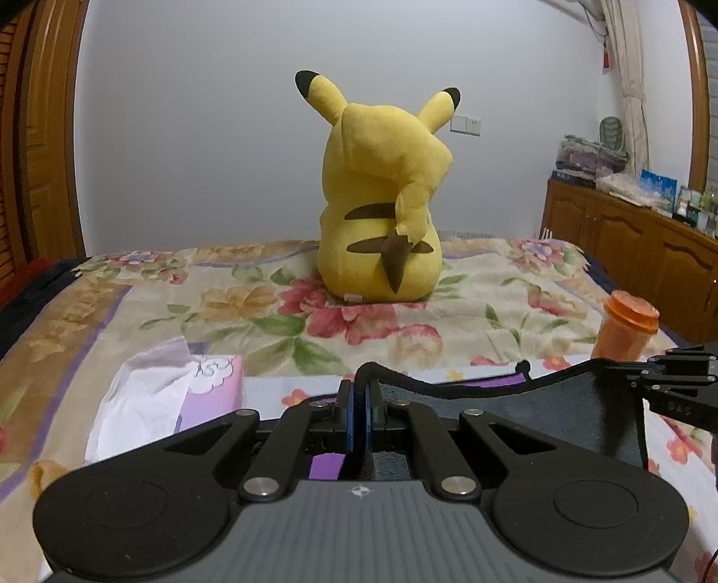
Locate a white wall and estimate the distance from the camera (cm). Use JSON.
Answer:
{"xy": [202, 135], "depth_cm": 124.2}

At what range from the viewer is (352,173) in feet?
1.79

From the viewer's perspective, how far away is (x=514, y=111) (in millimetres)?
1434

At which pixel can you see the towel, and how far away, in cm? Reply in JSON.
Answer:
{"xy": [539, 413], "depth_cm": 22.0}

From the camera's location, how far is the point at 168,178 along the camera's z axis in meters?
1.30

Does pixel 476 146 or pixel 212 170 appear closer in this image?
pixel 212 170

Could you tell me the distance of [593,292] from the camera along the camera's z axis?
74.6cm

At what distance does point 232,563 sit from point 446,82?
1791mm

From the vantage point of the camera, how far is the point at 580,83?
1.36m

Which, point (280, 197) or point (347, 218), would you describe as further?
point (280, 197)

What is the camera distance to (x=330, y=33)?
3.705 feet

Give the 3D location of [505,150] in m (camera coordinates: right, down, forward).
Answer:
(0.775, -0.868, 1.540)

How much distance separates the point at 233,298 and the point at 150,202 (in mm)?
1187

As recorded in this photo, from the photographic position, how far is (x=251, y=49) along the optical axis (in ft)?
3.59

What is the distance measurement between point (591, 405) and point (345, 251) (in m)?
0.45

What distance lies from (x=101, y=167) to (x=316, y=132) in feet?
3.65

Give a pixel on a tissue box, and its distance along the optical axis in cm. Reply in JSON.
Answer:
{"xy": [180, 395], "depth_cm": 24.2}

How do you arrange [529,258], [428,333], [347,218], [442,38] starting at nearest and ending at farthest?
[428,333] < [347,218] < [529,258] < [442,38]

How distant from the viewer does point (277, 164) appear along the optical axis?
54.65 inches

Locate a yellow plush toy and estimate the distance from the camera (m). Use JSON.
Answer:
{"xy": [382, 202], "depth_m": 0.551}

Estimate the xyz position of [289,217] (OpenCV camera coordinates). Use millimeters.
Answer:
(-346, -439, 1512)
